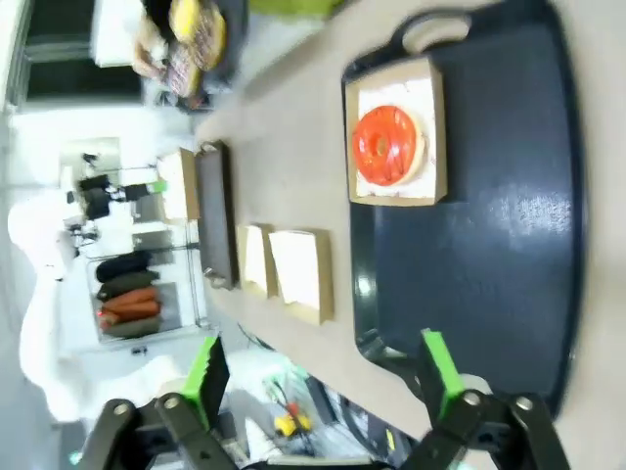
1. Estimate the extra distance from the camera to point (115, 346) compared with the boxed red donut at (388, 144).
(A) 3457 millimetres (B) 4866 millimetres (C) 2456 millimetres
(A) 3457 millimetres
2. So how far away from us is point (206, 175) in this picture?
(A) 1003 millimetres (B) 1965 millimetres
(A) 1003 millimetres
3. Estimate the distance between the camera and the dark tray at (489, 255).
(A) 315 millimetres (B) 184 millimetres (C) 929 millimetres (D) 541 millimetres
(A) 315 millimetres
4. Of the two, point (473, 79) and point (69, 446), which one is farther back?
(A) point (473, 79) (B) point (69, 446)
(B) point (69, 446)
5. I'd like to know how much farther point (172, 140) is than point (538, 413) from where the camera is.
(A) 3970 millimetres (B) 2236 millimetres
(A) 3970 millimetres
